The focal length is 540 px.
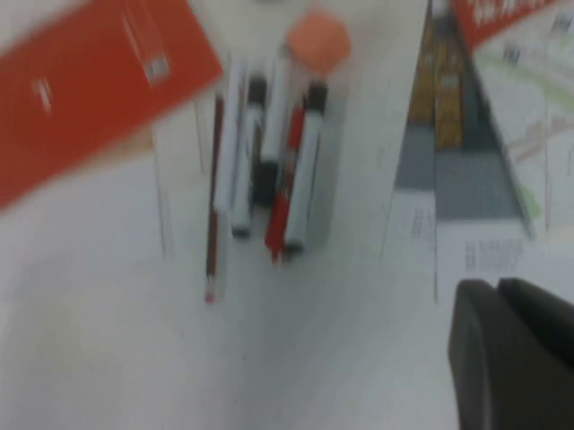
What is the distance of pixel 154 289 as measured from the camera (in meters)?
0.437

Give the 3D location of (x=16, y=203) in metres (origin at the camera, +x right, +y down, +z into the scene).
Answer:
(-0.254, -0.017, 0.528)

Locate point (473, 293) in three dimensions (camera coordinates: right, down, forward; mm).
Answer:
(37, 14, 105)

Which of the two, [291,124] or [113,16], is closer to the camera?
[291,124]

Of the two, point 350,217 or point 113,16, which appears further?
point 113,16

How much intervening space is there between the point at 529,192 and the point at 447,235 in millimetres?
57

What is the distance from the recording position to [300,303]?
0.387 meters

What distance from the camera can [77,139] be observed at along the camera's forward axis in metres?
0.523

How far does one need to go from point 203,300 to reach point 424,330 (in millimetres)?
166

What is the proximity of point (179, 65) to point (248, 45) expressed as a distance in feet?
0.225

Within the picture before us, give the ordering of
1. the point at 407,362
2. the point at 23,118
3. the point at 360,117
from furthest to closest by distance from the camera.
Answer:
the point at 23,118 > the point at 360,117 > the point at 407,362

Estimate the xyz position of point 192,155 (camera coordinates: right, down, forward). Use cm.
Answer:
(-7.6, -5.8, 47.3)

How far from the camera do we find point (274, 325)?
388mm

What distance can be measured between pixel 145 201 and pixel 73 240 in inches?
3.00

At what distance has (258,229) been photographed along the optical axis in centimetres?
42.0

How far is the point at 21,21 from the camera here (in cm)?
62.4

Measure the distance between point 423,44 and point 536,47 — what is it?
8.6 cm

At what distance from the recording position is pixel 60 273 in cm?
47.8

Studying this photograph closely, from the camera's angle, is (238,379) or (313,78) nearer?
(238,379)

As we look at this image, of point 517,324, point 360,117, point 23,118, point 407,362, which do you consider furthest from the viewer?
point 23,118

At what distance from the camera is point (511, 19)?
404mm

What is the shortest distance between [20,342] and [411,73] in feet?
1.299

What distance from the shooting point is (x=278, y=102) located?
0.444 metres
